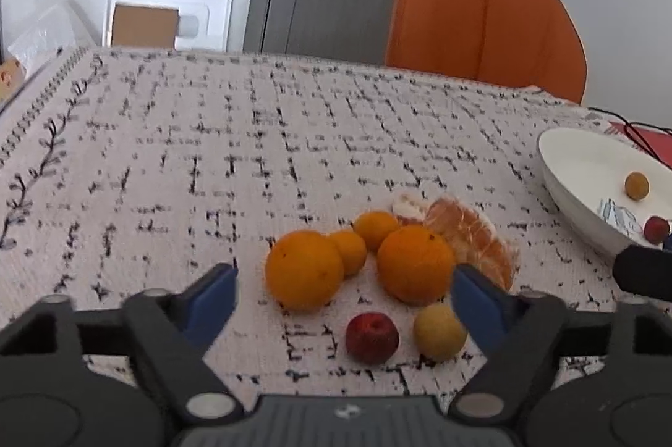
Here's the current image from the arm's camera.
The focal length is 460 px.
Q: As a shutter curtain closes across the frame starting from the left, which is hidden last, the red fruit at <371, 337> or the orange chair at <481, 22>?
A. the red fruit
B. the orange chair
A: B
Q: If a cloth were dragged sideways across the view toward the right, which would be the final one it met, the red fruit at <371, 337> or the orange chair at <481, 22>?
A. the orange chair
B. the red fruit
A: A
Q: If the two objects were actually the same size, which would look smaller in the image, the orange chair at <481, 22> or the yellow fruit at <439, 332>?
A. the yellow fruit
B. the orange chair
A: B
Q: Of the statements the orange chair at <481, 22> is nearer or the red fruit at <371, 337> is nearer, regarding closeness to the lens, which one holds?
A. the red fruit is nearer
B. the orange chair is nearer
A: A
